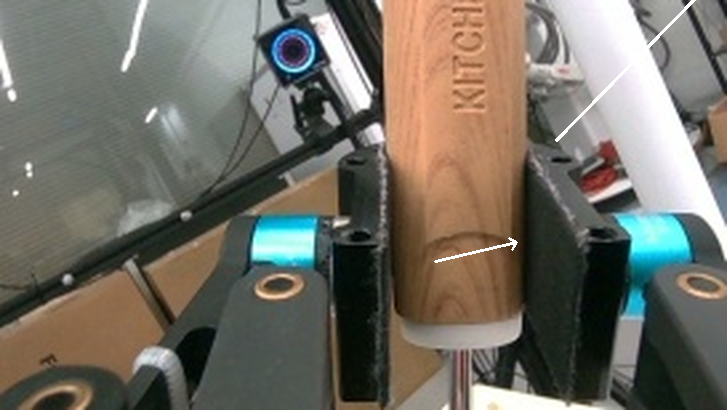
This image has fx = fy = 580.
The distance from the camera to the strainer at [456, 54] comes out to 0.09 metres.
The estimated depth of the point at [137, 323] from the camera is 1.88 metres.
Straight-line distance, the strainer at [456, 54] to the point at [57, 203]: 2.93 metres.
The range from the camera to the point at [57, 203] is 2.68 metres.
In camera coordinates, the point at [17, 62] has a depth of 2.66 metres.
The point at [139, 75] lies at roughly 2.82 metres from the camera.
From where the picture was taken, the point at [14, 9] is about 2.67 metres away.
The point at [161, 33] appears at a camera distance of 2.86 metres.
